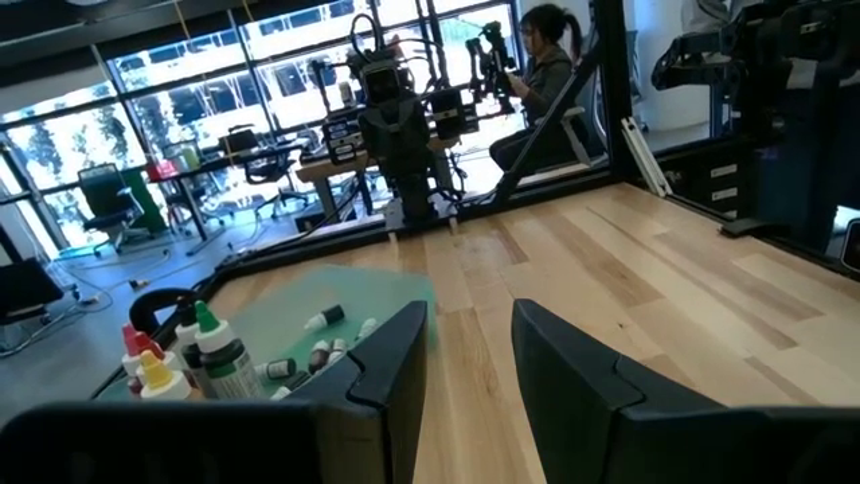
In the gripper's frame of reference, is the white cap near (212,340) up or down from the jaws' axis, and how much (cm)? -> Down 13.4 cm
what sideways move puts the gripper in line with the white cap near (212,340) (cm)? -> Left 18.7 cm
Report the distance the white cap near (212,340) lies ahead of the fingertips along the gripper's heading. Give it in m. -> 0.203 m
